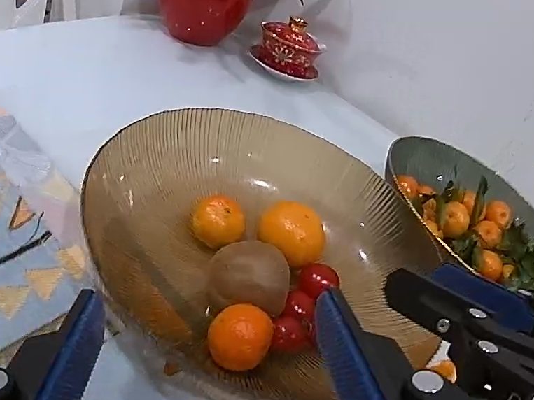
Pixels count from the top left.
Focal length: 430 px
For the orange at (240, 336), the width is 42 millimetres.
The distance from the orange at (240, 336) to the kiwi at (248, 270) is 49 millimetres.
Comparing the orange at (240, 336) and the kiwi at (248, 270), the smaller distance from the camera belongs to the orange.
